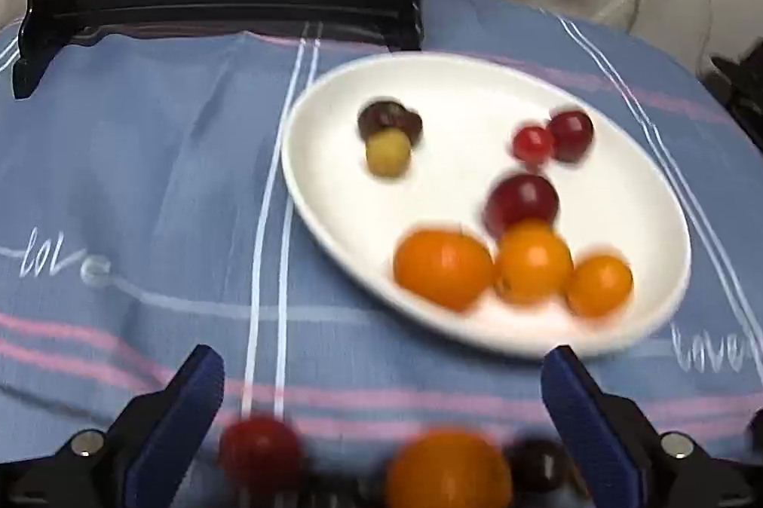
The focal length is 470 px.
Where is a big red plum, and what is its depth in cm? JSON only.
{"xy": [521, 203], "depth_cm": 23.0}
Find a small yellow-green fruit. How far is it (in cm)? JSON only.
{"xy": [387, 155], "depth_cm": 26.2}
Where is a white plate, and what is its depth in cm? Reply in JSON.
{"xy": [306, 199], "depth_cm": 21.6}
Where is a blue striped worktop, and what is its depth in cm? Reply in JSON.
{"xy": [4, 169], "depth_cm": 23.0}
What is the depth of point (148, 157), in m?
0.255
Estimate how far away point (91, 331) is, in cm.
16.6
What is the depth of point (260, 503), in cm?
14.5
